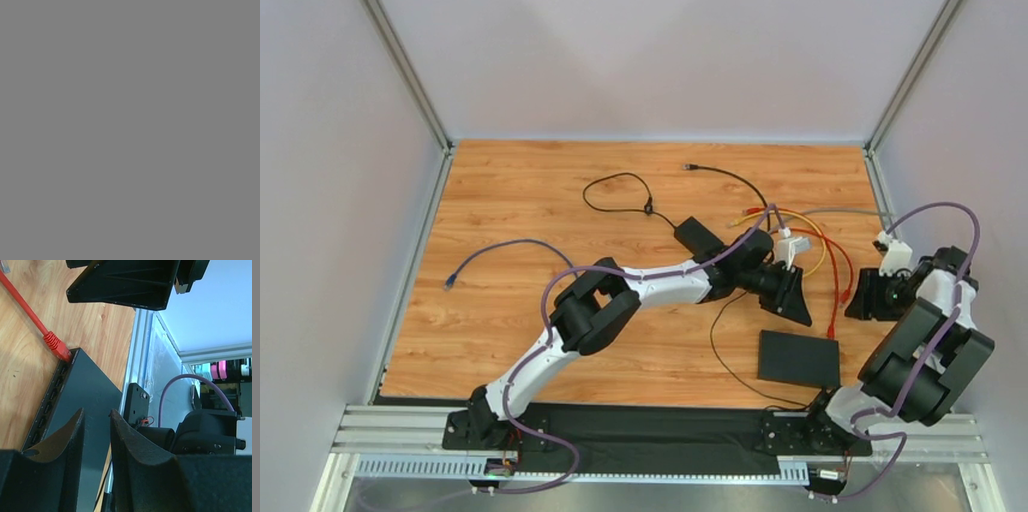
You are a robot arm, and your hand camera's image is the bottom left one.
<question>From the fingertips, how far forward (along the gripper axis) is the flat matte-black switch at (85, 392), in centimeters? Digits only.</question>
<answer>5.7</answer>
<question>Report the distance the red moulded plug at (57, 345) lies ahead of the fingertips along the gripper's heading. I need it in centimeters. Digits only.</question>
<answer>8.0</answer>
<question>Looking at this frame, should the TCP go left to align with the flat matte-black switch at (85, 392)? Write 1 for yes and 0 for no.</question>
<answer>1</answer>
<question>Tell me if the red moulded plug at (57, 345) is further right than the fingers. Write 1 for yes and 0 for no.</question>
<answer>0</answer>
